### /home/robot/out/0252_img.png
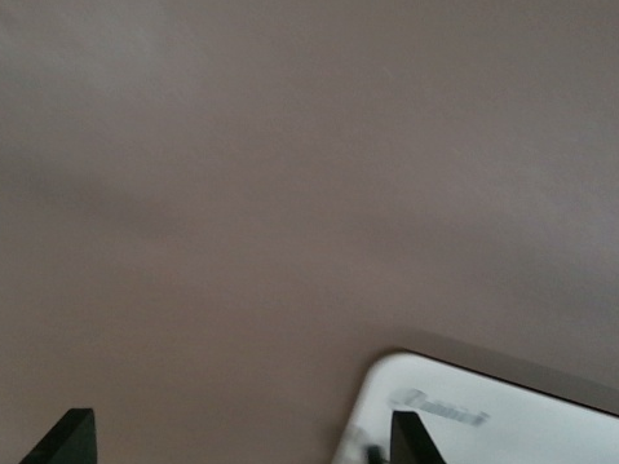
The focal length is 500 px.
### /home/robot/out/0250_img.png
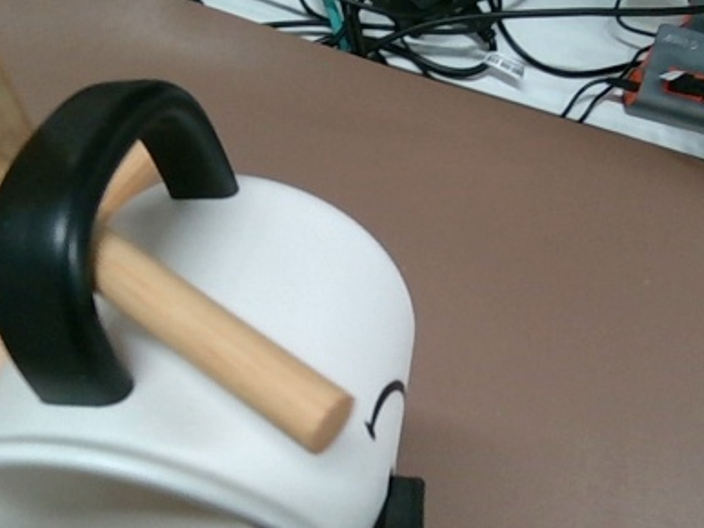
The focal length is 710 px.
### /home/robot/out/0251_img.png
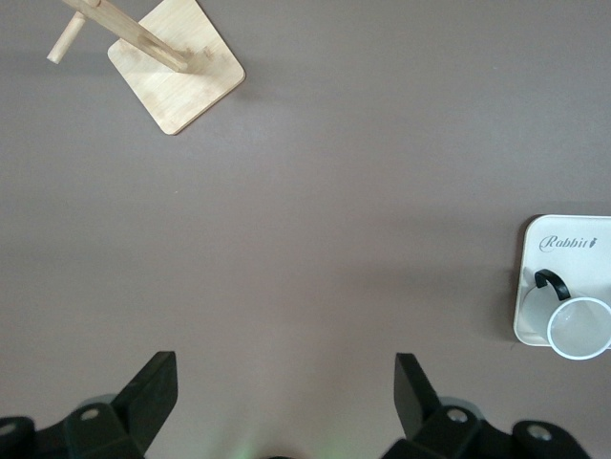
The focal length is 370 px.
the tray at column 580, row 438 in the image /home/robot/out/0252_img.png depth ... 46 centimeters.
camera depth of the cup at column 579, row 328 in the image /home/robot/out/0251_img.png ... 58 centimeters.
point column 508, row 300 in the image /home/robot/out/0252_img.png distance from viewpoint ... 45 centimeters.
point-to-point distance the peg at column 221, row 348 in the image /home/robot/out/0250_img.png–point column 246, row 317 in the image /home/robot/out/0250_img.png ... 2 centimeters.
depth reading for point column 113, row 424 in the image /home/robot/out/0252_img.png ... 46 centimeters.
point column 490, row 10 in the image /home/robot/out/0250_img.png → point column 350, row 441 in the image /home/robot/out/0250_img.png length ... 50 centimeters.
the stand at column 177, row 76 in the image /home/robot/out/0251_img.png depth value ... 58 centimeters.
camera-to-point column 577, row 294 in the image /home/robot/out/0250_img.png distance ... 48 centimeters.
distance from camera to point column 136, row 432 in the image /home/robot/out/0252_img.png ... 47 centimeters.
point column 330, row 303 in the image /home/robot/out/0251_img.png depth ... 63 centimeters.
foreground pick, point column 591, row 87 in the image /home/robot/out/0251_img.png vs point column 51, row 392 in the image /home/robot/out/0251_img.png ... Point column 591, row 87 in the image /home/robot/out/0251_img.png.
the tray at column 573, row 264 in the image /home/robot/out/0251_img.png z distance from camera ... 59 centimeters.
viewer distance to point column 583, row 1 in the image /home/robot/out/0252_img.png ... 40 centimeters.
